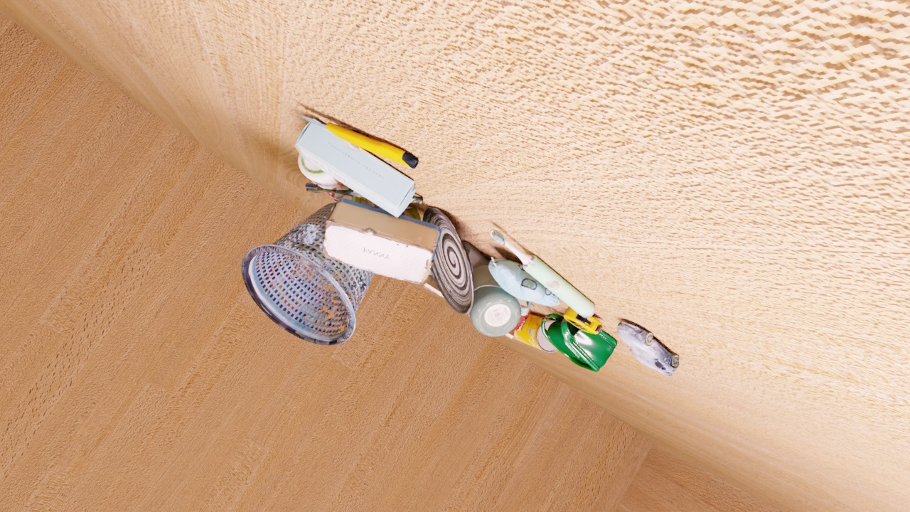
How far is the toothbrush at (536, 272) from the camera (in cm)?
91.2
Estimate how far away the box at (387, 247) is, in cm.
99.6
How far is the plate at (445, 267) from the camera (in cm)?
103.3
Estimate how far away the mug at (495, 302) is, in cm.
106.2
